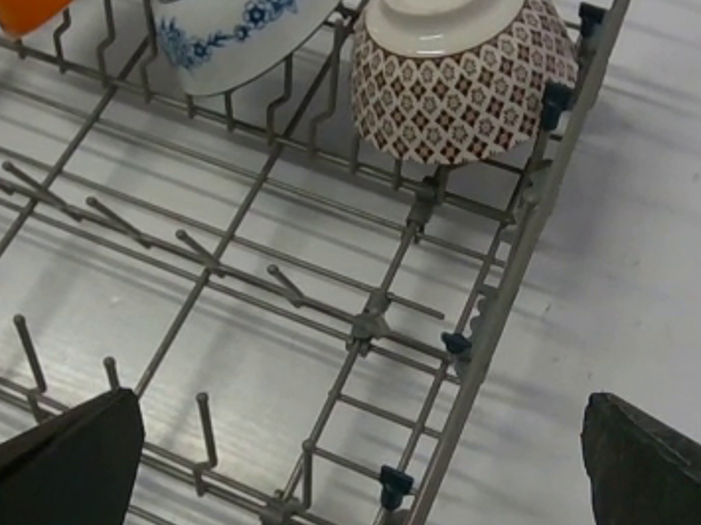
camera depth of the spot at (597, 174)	46.3 cm
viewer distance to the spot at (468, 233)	43.7 cm
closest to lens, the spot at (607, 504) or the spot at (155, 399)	the spot at (607, 504)
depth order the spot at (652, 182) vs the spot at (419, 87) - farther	the spot at (652, 182)
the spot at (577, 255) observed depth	43.8 cm
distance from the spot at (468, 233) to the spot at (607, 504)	31.5 cm
